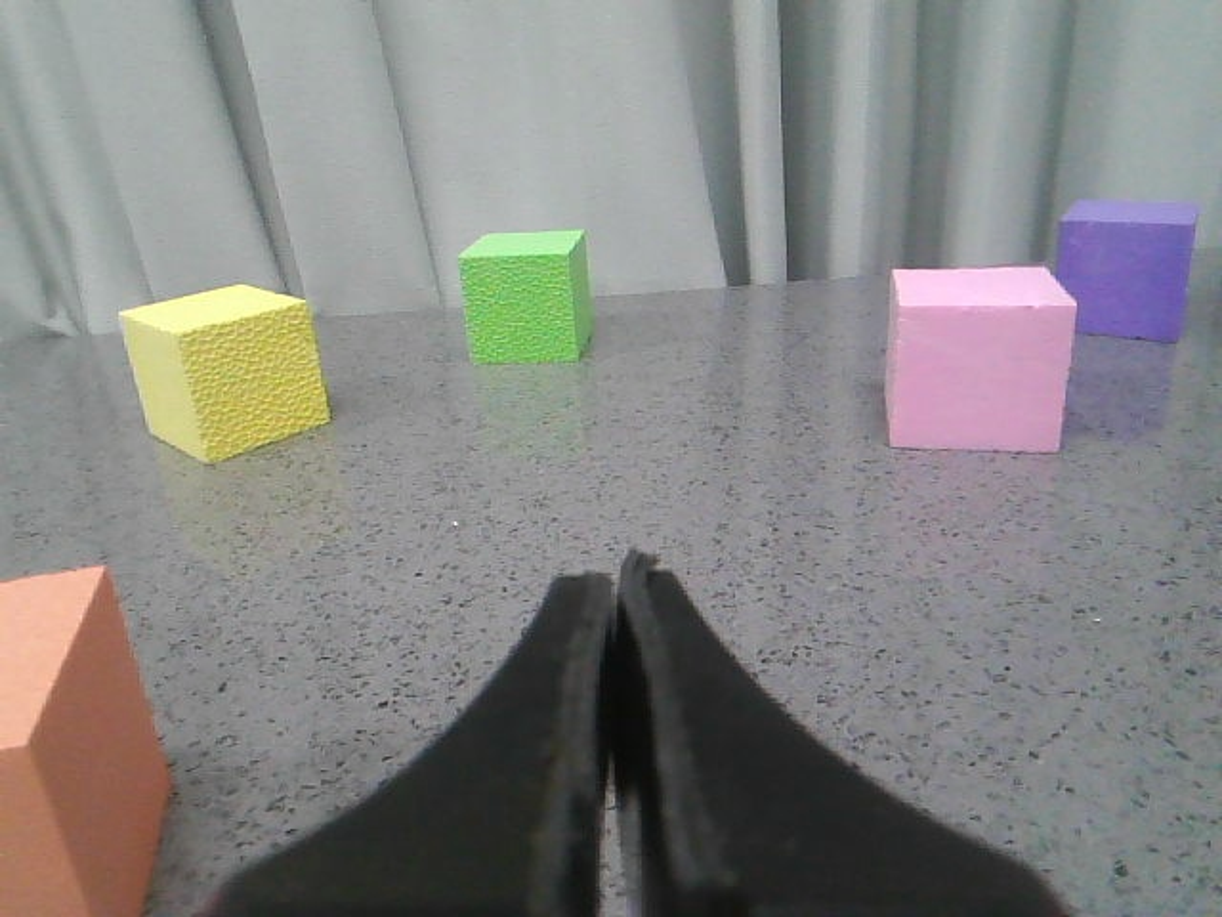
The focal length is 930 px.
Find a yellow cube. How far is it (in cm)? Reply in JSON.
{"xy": [226, 371], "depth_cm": 40.4}
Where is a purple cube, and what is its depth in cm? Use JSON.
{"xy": [1127, 249], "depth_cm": 47.2}
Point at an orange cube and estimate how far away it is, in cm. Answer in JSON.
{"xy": [83, 763], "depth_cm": 17.3}
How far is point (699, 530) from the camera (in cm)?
32.6
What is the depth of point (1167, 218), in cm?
47.0
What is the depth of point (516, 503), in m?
0.35
